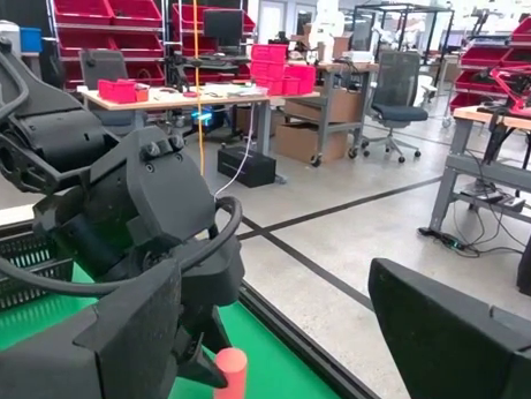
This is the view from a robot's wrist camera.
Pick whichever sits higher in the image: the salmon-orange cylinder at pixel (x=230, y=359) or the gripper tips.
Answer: The gripper tips
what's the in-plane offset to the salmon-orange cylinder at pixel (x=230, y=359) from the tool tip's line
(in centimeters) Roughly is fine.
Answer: Left: 2 centimeters, down: 20 centimeters
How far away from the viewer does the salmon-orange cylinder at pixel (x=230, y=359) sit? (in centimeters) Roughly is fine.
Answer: 35 centimeters
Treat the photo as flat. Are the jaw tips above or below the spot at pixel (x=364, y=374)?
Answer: Above
